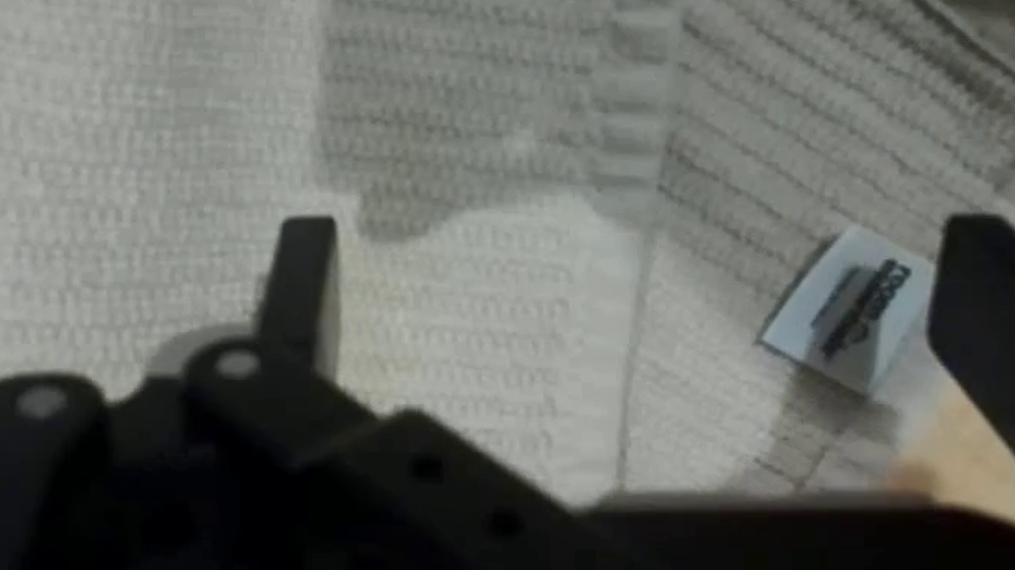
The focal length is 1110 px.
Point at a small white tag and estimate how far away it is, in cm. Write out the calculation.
Pixel: (855, 306)
Endpoints: (813, 369), (897, 245)
Size in the image = √((897 - 813)² + (369 - 245)²) = 150 px
Real size ≈ 2.5 cm
Depth = focal length × real size / size in the image = 1110 × 2.5 / 150 = 18.5 cm
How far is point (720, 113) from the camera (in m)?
0.182
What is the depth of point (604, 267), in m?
0.181
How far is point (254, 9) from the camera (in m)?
0.176
